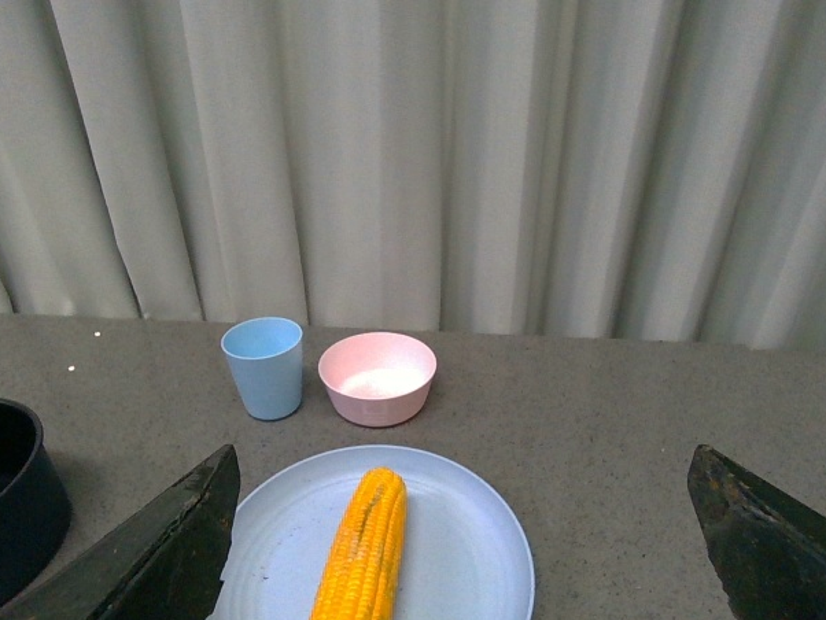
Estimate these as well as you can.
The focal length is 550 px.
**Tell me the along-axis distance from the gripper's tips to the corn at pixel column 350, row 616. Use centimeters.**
around 11.5 centimeters

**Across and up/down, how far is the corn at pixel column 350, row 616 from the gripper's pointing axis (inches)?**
1.6 inches left; 9.0 inches down

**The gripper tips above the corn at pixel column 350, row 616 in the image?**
yes

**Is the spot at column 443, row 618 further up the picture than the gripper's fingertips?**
no

